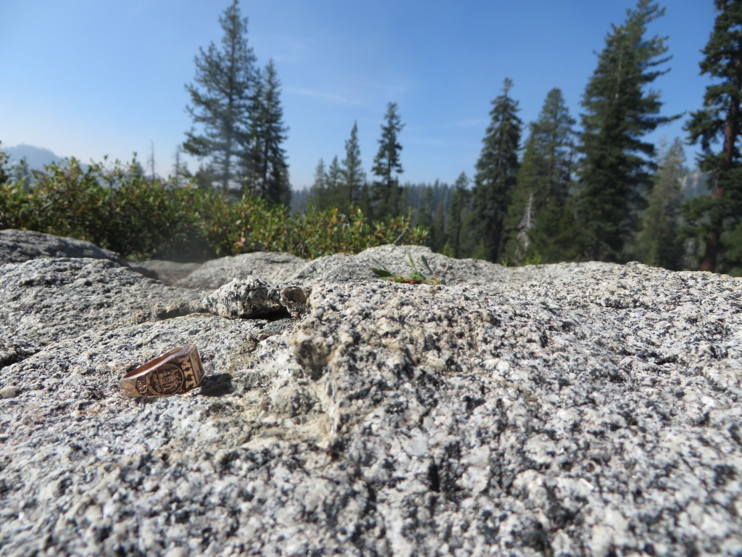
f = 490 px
- depth of the small green sprout
Options: 0.293 m | 0.168 m | 0.510 m | 0.097 m
- 0.293 m
- How much length does the small green sprout have?
Options: 0.022 m | 0.031 m | 0.045 m | 0.015 m
- 0.045 m
